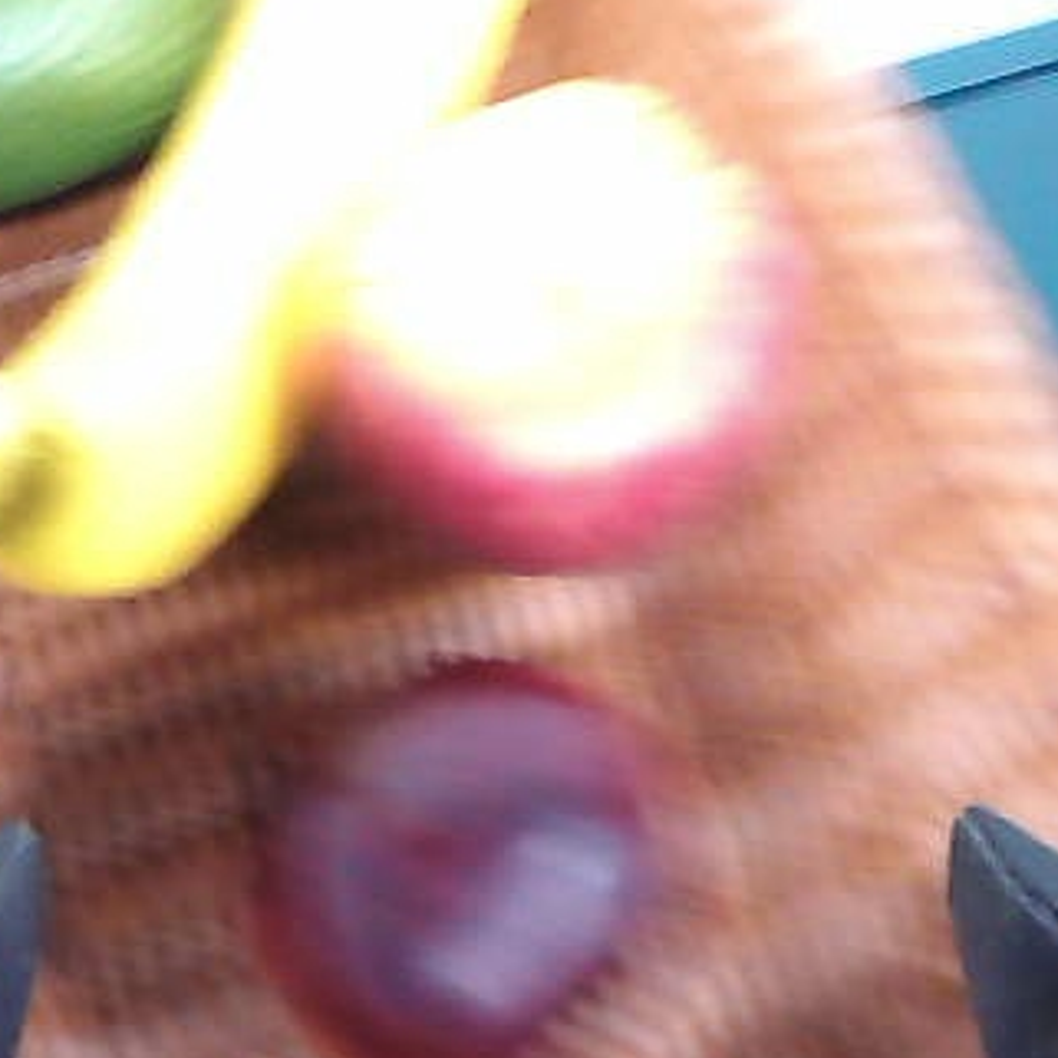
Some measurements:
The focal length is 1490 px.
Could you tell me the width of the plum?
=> 5.5cm.
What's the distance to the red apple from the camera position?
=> 20.5cm.
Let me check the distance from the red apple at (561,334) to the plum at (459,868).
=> 7.3cm.
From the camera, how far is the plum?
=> 18.5cm.
